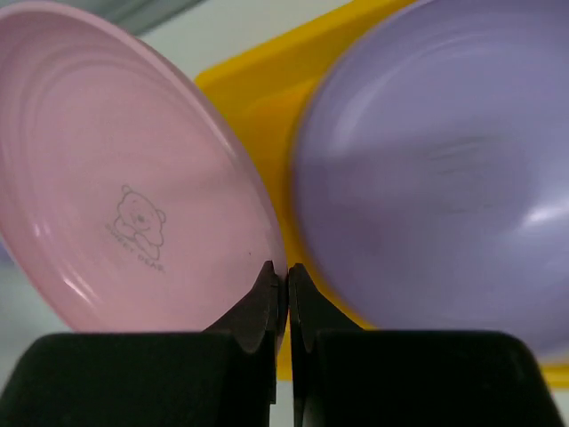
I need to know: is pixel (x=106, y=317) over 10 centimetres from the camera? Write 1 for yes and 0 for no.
1
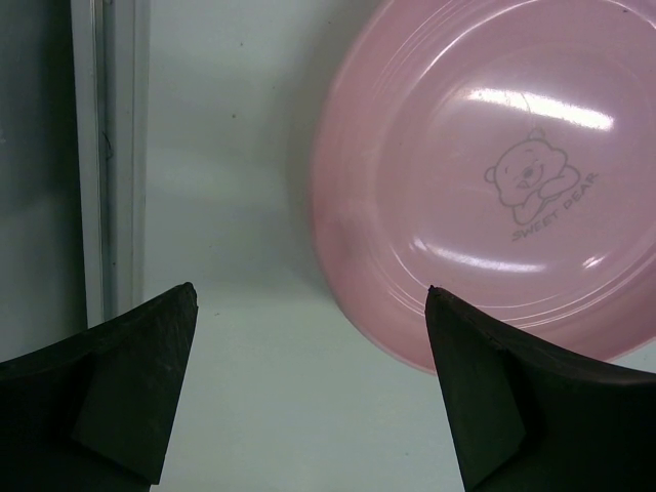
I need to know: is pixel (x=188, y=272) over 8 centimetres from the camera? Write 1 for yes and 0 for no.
1
